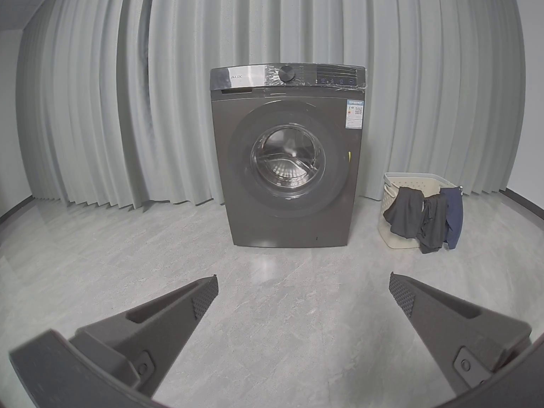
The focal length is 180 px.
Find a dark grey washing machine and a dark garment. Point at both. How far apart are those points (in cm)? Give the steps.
Dark grey washing machine: at (287, 123), depth ≈ 64.5 cm
Dark garment: at (454, 196), depth ≈ 71.4 cm
Difference across the image ≈ 82.3 cm
Depth difference = 71.4 − 64.5 = 6.9 cm
Straight-line distance = √(difference across the image² + depth difference²) = √(82.3² + 6.9²) = 82.6 cm
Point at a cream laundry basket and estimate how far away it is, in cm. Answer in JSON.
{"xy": [428, 183], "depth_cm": 96.9}
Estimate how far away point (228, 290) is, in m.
0.67
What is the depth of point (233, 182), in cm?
73.0
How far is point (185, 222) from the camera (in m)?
1.09
